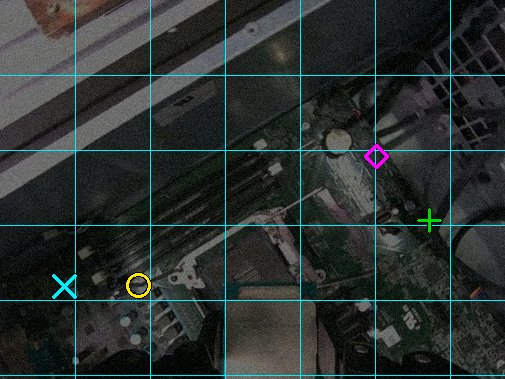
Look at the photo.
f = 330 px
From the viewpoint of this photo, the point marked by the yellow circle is 24.3 centimeters away.
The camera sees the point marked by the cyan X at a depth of 24.2 centimeters.
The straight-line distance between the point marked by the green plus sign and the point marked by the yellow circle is 22.8 centimeters.
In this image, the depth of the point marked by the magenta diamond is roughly 25.4 centimeters.
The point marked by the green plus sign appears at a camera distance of 24.6 centimeters.
